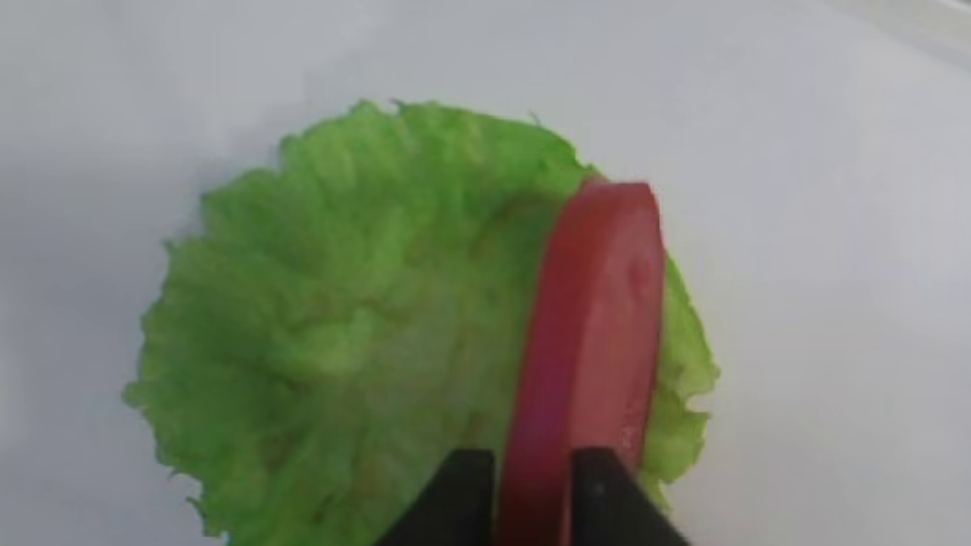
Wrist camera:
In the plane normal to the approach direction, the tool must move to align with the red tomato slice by 8mm right and 23mm up.
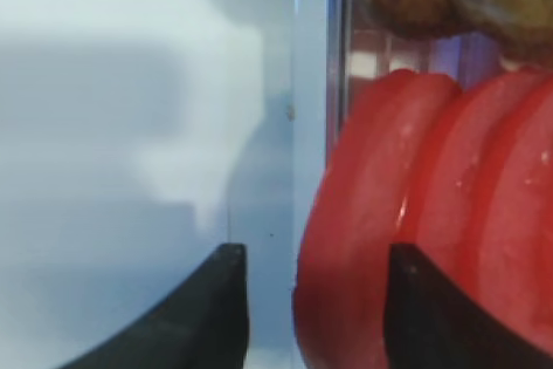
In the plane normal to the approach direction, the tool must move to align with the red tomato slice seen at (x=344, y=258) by 5mm right and 12mm up.
